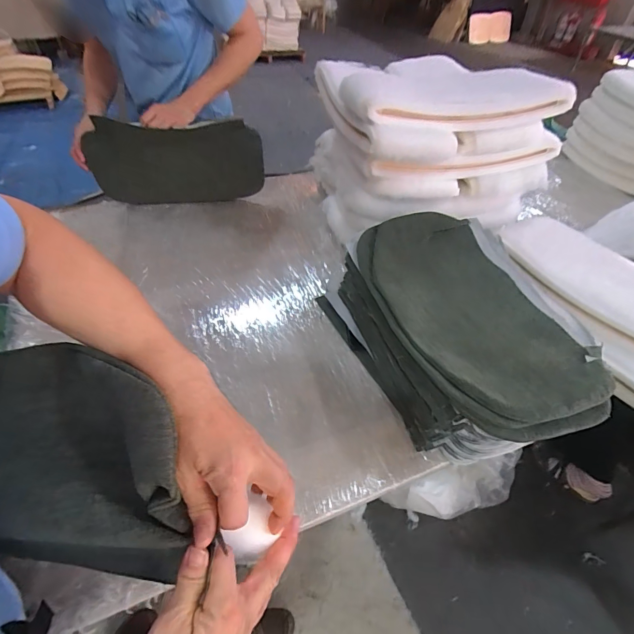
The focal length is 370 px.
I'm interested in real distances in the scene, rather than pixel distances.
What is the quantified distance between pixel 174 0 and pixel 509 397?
1.057 metres

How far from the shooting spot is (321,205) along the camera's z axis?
3.512ft

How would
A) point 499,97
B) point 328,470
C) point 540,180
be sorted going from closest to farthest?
point 328,470 → point 499,97 → point 540,180

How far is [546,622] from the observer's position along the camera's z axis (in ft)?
3.460

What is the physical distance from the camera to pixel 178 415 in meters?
0.326

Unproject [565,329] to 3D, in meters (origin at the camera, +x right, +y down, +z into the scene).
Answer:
(0.404, 0.021, 0.598)

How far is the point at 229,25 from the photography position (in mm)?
896

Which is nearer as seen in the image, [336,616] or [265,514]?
[265,514]

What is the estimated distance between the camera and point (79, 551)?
13.78 inches

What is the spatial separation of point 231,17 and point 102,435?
3.221ft

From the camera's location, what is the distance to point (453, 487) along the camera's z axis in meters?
1.115

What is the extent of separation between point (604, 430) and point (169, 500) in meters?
1.773

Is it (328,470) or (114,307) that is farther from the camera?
(328,470)

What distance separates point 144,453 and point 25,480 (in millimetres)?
126

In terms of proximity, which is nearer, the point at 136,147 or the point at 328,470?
the point at 328,470

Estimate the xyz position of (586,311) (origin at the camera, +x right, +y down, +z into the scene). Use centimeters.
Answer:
(50.1, -0.9, 68.3)

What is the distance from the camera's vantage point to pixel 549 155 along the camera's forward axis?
2.711ft

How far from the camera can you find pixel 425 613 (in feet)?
3.462

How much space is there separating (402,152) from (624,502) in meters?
1.360

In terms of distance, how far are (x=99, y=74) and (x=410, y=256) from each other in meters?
1.000

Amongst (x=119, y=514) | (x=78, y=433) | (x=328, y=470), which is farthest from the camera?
(x=328, y=470)

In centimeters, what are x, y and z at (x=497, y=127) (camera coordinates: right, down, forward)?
(37.7, -39.8, 76.9)

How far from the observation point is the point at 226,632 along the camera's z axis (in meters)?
0.290
